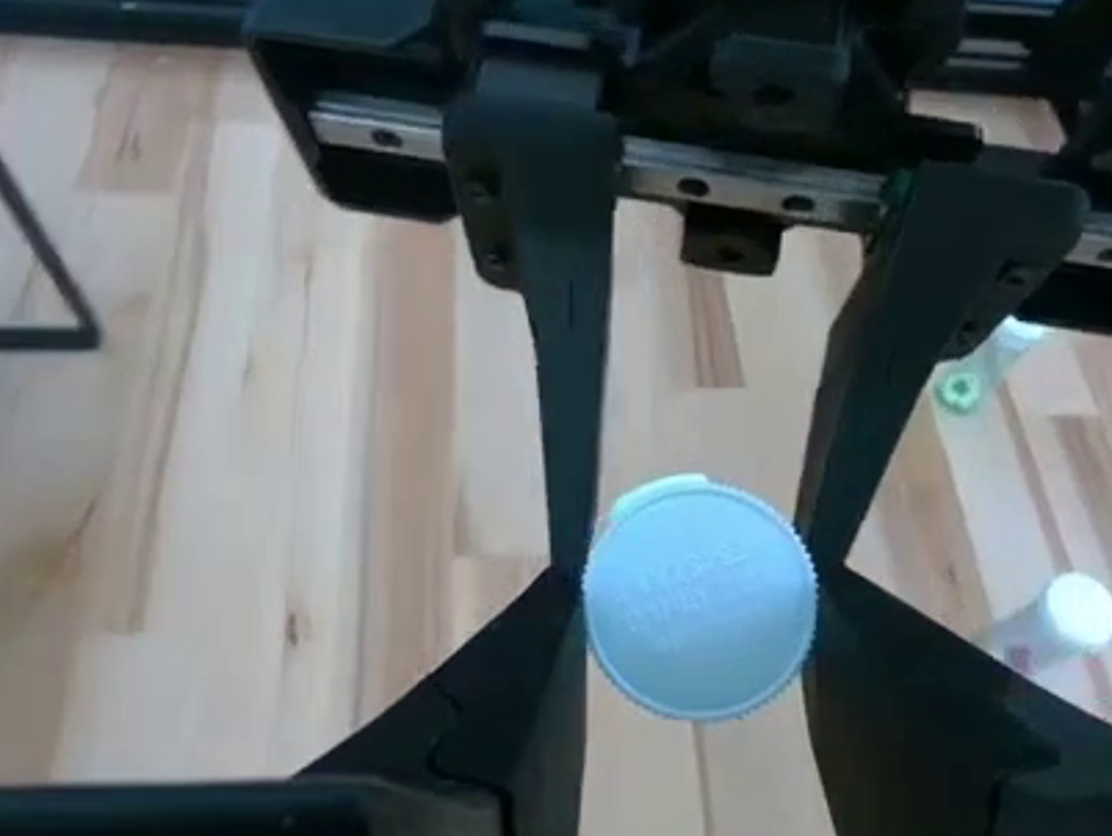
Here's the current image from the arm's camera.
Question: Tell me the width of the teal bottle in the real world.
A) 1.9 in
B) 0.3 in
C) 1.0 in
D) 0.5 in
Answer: C) 1.0 in

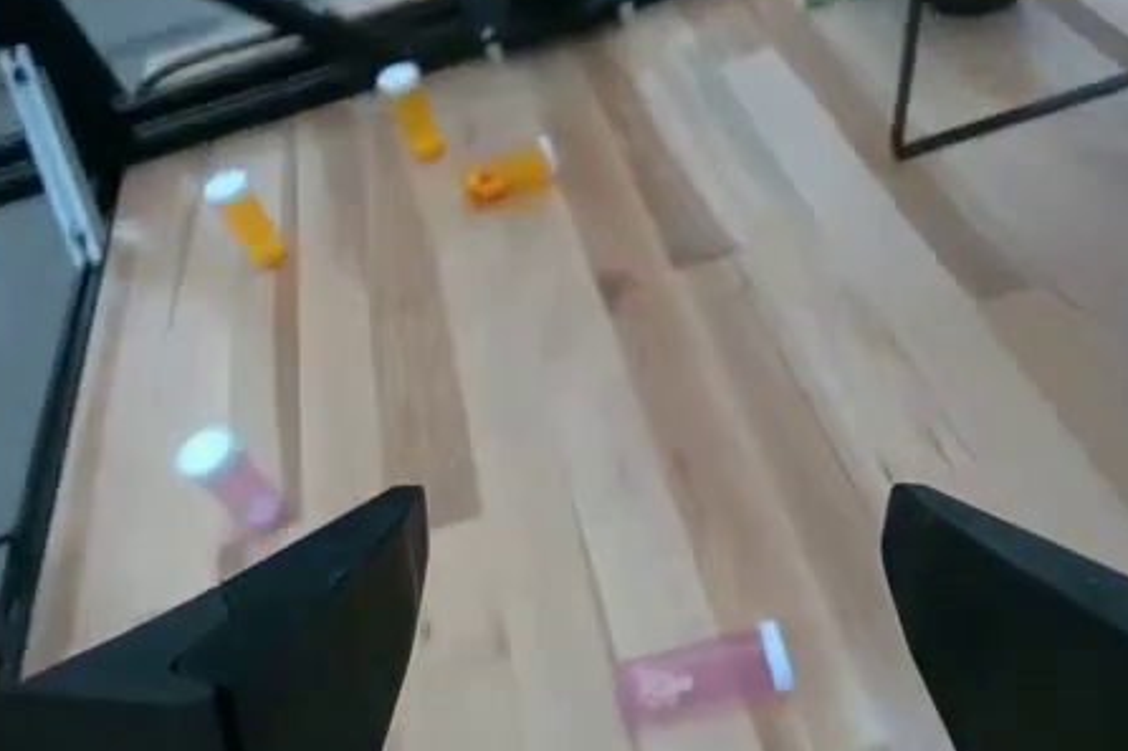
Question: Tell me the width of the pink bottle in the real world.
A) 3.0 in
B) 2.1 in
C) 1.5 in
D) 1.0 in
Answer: D) 1.0 in

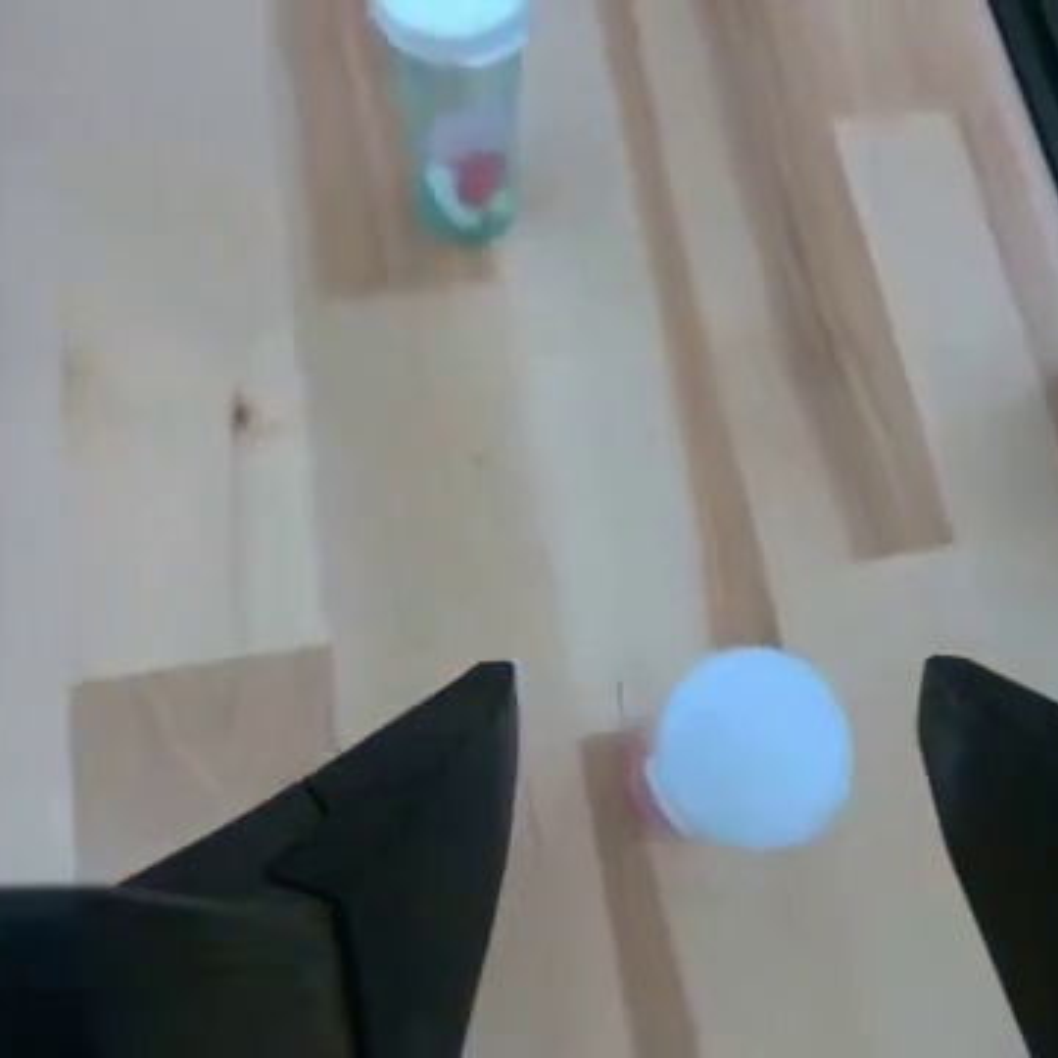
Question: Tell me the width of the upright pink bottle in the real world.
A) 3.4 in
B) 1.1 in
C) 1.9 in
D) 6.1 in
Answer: B) 1.1 in

